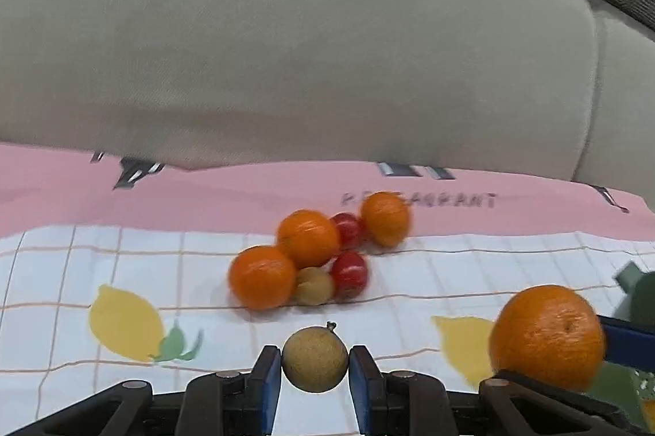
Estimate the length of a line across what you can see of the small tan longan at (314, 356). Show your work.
Physical span ~ 2.3 cm
Endpoints: (307, 327), (323, 392)
Span in the image = sqrt((323 - 307)**2 + (392 - 327)**2) = 67 px
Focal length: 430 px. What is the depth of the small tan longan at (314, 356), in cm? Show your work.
Depth = focal length * physical span / span in the image = 430 * 2.3 / 67 = 14.8 cm
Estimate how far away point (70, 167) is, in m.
0.354
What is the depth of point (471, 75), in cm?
42.0
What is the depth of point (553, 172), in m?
0.497
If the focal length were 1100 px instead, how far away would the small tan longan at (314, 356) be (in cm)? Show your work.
Depth = focal length * physical span / span in the image = 1100 * 2.3 / 67 = 37.8 cm
